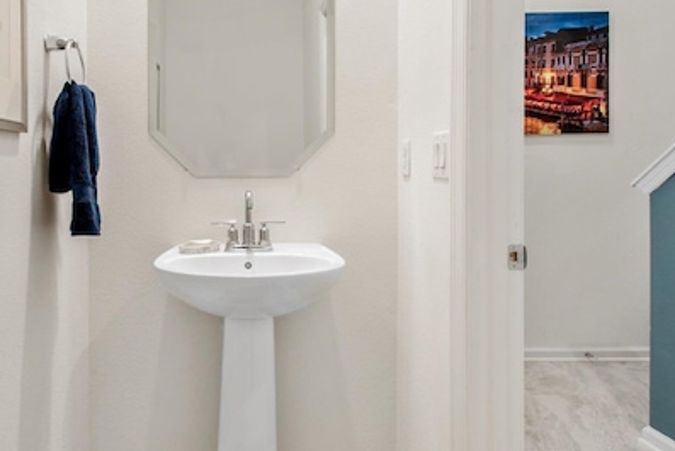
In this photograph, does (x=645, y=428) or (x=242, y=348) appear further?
(x=645, y=428)

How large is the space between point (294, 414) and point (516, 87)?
1.27 meters

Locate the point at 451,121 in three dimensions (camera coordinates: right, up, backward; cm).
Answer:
(26, 24, -139)

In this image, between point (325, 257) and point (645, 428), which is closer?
point (325, 257)

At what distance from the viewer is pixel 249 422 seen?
168cm

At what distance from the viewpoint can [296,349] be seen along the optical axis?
6.58ft

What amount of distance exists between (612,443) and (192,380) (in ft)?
5.50

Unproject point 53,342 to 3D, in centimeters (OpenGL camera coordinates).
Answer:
(-75, -31, -152)

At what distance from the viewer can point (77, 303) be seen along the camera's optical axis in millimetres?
1752

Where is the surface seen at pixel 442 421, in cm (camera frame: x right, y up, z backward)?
(25, -48, -154)

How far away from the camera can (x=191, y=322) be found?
1.95 metres

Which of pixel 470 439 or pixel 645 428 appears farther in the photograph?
pixel 645 428

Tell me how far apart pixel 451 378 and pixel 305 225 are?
0.76m

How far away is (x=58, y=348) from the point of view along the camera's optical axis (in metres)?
1.57

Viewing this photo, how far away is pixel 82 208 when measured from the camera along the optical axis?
4.77 ft

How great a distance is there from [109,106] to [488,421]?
1.43m

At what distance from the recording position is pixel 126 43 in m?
1.86

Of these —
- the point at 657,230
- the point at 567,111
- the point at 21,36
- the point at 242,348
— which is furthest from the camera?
the point at 567,111

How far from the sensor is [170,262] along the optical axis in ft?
5.42

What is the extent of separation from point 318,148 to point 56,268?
0.89m

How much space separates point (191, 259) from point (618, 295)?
2.81m

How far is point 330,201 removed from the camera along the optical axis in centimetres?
199

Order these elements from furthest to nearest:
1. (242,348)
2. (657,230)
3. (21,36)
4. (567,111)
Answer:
(567,111)
(657,230)
(242,348)
(21,36)
